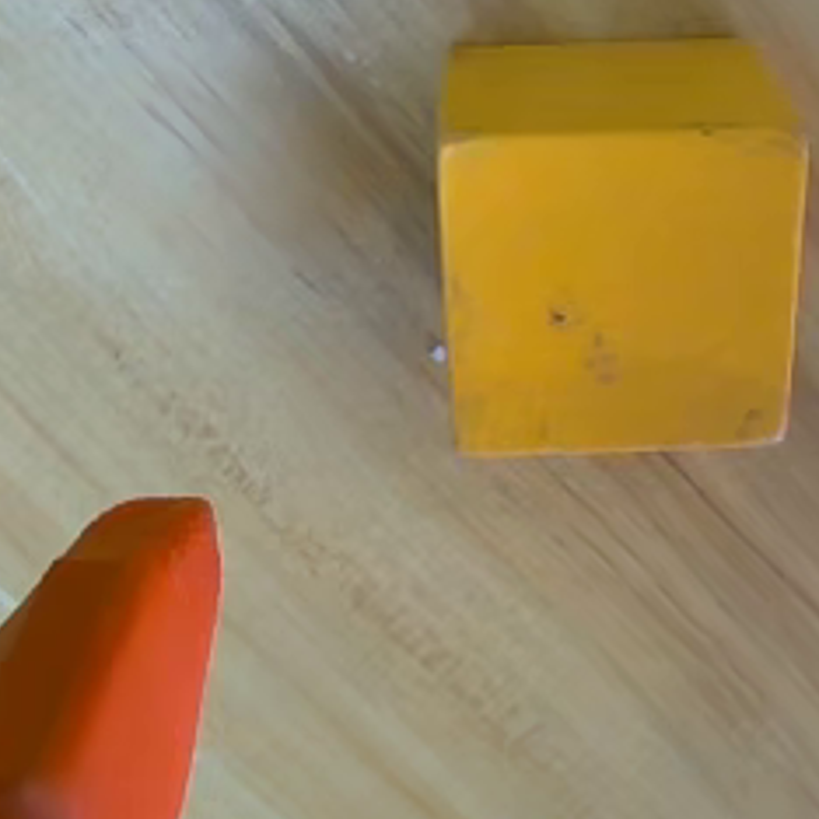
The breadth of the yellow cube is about 41 mm.
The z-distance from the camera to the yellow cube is 154 mm.
